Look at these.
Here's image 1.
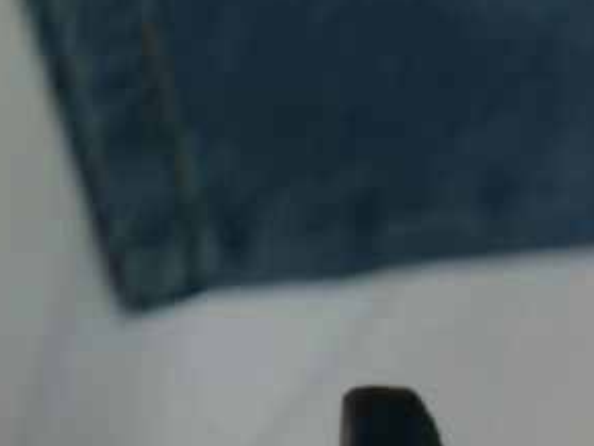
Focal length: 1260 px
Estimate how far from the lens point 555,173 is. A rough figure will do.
29 cm
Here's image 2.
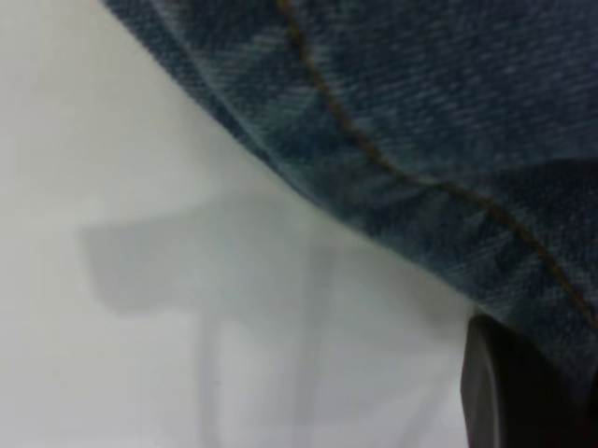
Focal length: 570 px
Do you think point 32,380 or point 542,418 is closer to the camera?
Point 542,418
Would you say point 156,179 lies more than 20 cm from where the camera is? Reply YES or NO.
NO
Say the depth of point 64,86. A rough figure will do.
10 cm
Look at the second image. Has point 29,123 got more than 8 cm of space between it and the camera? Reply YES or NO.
YES
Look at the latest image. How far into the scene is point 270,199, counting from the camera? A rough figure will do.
11 cm
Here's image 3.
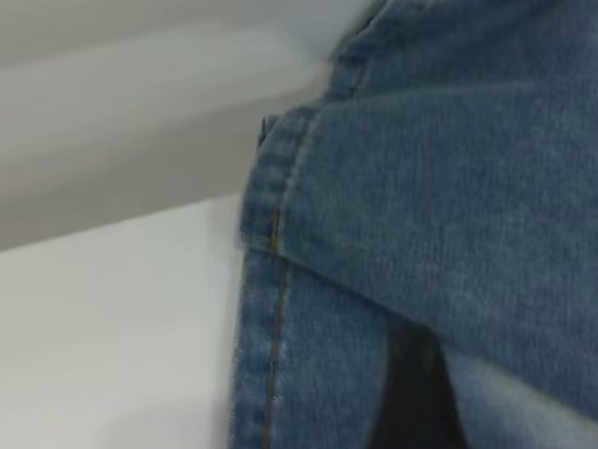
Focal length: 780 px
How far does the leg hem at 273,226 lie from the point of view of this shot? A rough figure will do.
29 cm
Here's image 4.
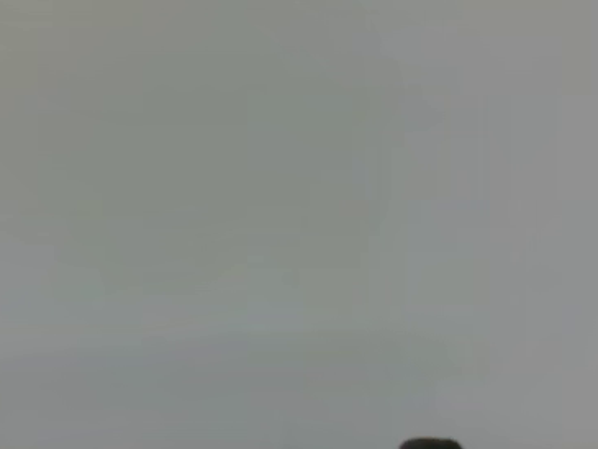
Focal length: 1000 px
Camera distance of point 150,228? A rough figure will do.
55 cm
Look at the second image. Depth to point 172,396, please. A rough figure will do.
15 cm
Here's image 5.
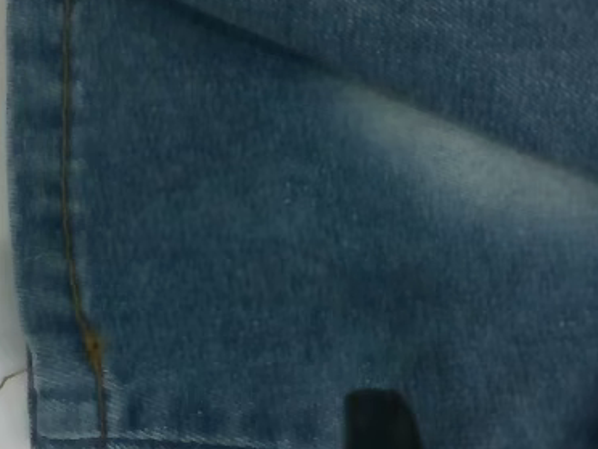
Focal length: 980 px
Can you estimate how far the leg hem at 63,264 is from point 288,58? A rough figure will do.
8 cm
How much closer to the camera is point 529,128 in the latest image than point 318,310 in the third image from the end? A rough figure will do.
4 cm
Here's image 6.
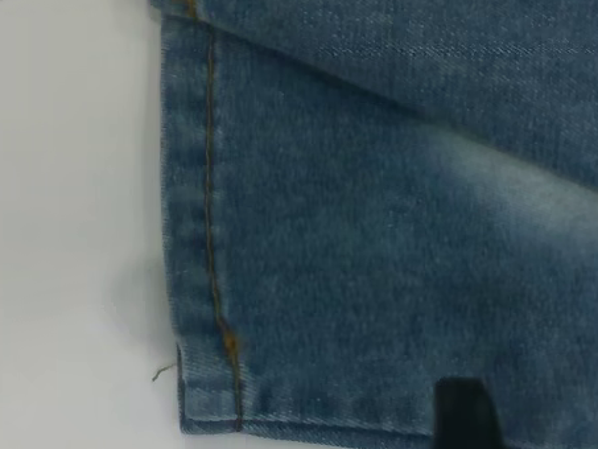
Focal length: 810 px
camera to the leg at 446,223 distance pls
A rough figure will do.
24 cm
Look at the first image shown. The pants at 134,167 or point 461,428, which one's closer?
The pants at 134,167
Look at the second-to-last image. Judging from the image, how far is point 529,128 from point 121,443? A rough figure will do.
13 cm
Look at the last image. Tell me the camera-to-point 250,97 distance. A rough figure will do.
25 cm
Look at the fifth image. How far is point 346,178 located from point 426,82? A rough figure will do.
3 cm
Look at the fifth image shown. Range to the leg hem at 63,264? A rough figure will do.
23 cm
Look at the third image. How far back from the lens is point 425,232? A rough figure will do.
29 cm
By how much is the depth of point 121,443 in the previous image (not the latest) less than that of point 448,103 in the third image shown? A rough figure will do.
9 cm
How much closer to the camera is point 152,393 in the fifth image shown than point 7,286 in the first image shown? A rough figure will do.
4 cm
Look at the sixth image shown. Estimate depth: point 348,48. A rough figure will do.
24 cm
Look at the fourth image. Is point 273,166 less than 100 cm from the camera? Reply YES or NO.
YES
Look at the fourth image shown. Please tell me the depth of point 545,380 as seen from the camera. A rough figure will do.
49 cm
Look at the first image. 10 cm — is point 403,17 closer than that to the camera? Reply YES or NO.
NO
